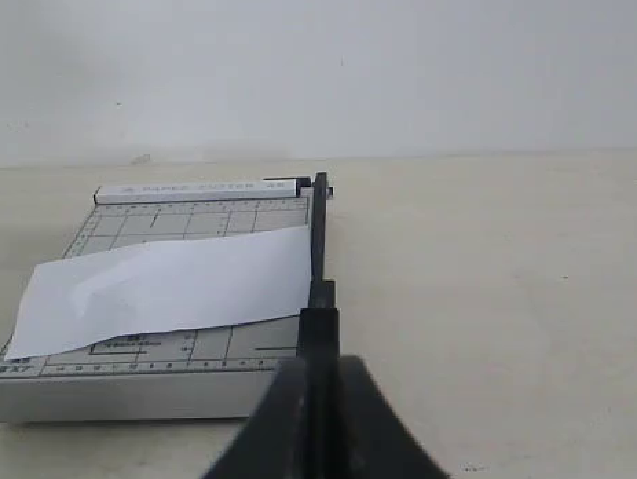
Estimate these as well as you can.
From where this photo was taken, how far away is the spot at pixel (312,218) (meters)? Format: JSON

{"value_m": 0.499}

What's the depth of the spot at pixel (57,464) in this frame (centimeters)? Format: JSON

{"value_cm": 37.2}

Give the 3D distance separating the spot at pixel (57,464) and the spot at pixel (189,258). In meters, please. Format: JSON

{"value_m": 0.153}

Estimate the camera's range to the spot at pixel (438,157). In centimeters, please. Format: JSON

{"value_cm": 68.0}

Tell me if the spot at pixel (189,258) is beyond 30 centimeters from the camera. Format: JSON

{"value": true}

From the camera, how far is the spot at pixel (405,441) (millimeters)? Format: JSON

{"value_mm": 89}

